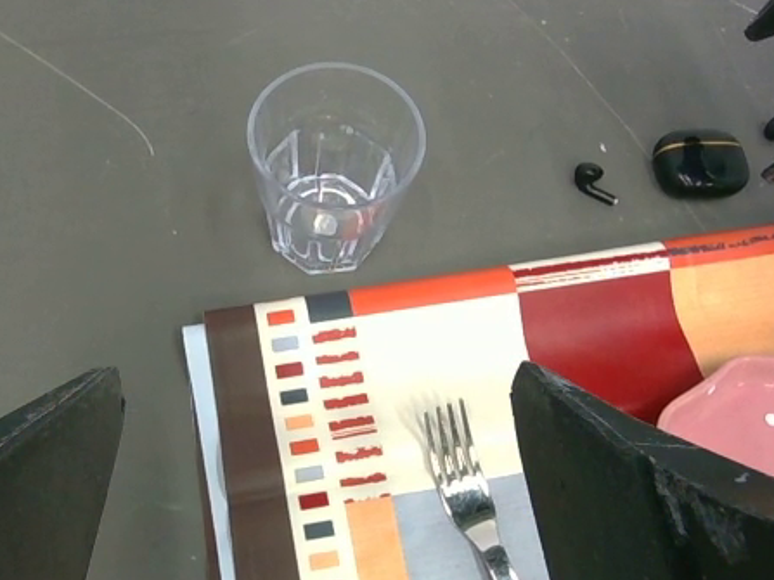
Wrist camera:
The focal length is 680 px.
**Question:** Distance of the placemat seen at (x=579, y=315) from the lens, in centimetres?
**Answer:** That's 37.2 cm.

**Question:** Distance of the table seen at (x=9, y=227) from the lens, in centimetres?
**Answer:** That's 38.8 cm.

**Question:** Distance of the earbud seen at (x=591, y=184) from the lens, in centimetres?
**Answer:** That's 41.2 cm.

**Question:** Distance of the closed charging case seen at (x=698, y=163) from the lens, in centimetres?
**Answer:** That's 40.2 cm.

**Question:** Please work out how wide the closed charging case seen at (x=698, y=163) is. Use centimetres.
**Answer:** 5.5 cm, roughly.

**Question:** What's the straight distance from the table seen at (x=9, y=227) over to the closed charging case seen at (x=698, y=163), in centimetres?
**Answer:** I get 40.9 cm.

